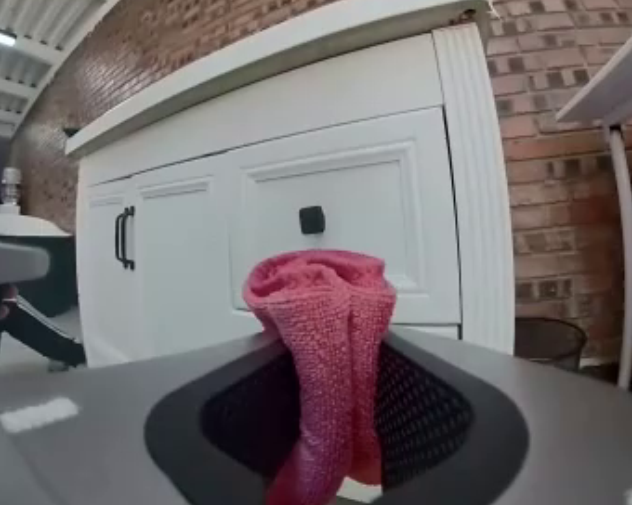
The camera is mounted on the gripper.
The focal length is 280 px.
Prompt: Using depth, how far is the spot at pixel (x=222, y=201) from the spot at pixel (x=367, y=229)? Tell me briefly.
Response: Looks like 21.9 cm.

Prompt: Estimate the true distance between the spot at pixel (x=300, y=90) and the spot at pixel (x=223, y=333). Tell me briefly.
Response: About 36.0 cm.

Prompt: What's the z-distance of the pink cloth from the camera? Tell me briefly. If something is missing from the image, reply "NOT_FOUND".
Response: 8.8 cm or so.

